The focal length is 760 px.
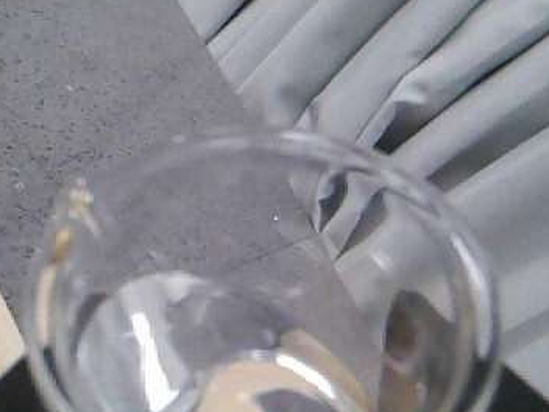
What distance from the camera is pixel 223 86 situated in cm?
65.7

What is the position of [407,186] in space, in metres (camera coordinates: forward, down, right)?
(0.096, -0.002, 0.017)

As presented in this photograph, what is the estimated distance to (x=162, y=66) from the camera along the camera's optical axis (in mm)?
602

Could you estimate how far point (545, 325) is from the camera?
1.943 feet

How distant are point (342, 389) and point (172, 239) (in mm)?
37

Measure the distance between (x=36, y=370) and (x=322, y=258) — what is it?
0.144ft

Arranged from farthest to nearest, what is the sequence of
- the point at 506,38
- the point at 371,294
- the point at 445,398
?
the point at 506,38 → the point at 371,294 → the point at 445,398

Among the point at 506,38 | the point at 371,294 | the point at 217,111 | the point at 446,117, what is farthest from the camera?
the point at 217,111

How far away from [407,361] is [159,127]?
46.4cm

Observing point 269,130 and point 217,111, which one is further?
point 217,111

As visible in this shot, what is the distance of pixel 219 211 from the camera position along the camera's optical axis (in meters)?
0.108

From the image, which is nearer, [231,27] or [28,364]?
[28,364]

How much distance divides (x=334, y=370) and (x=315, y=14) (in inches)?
20.17

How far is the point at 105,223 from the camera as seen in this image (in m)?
0.098

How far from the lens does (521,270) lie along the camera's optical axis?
59.0cm

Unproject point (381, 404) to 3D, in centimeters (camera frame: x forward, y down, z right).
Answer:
(11.8, 2.9, 1.6)

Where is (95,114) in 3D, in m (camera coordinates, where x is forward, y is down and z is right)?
(0.507, -0.061, -0.120)

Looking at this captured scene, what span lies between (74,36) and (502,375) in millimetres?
497

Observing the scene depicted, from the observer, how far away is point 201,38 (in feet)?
2.222

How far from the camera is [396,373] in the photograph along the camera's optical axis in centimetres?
11.2

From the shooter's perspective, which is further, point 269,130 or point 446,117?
point 446,117

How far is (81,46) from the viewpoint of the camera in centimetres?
53.8

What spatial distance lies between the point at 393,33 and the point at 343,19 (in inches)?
1.79
